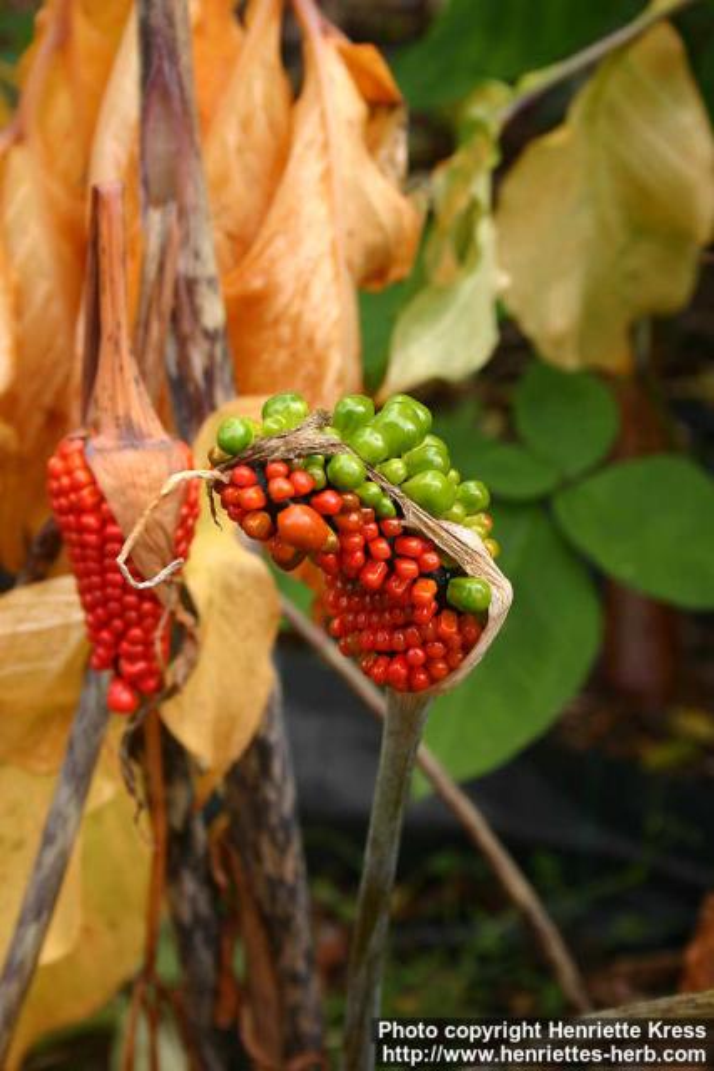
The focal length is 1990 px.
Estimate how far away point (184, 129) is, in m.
0.42
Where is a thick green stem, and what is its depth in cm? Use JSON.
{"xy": [380, 872], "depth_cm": 36.8}
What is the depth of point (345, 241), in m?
0.46
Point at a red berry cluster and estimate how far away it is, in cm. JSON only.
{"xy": [104, 584], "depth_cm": 38.9}
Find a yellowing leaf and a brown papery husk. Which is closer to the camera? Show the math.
Yellowing leaf: at (318, 241), depth ~ 45.3 cm
Brown papery husk: at (122, 400), depth ~ 39.2 cm
Comparison: 39.2 < 45.3
Closer to the camera: brown papery husk
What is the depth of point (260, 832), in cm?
47.3
